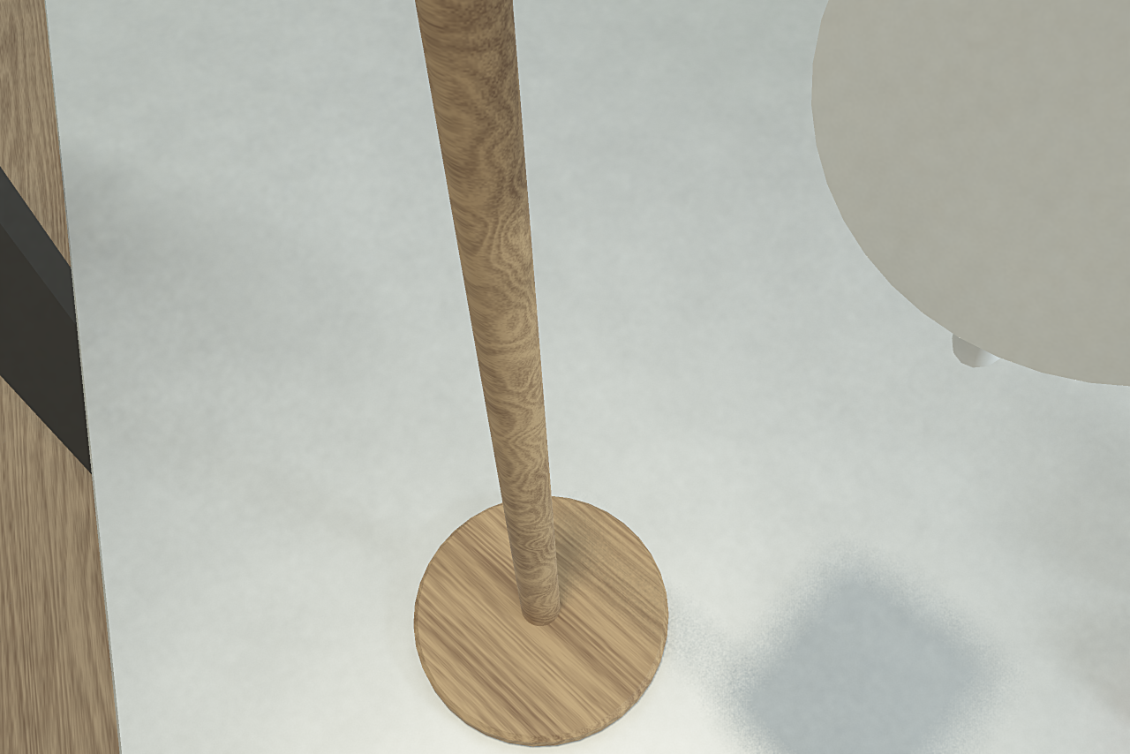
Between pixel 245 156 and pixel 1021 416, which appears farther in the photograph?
pixel 245 156

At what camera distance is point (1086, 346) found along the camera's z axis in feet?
0.473

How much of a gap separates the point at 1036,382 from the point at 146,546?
626 mm

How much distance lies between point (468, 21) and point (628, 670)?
1.314 ft

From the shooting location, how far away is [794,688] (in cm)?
51.9

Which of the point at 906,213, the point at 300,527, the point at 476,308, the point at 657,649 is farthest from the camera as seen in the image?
the point at 300,527

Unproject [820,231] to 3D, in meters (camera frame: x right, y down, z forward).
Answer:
(0.211, -0.120, 0.733)

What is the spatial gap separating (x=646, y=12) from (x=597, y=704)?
0.705 m

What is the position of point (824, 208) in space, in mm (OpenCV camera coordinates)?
(218, -142, 749)

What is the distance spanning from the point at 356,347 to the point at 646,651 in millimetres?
316

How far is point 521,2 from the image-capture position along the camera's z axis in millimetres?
940

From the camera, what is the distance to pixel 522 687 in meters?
0.509

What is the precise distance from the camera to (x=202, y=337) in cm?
68.4

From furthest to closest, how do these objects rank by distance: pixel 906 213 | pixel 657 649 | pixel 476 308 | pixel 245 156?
pixel 245 156, pixel 657 649, pixel 476 308, pixel 906 213

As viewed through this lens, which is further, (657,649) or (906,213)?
(657,649)

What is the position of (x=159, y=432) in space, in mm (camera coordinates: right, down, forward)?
(-289, 39, 634)

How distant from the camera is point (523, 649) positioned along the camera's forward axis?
1.713ft

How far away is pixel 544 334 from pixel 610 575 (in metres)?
0.207

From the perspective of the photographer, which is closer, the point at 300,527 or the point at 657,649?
the point at 657,649

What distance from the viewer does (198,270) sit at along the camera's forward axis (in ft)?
2.380

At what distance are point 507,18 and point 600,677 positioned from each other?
1.298ft

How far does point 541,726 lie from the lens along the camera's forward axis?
0.497 m

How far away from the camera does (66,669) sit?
121.8cm
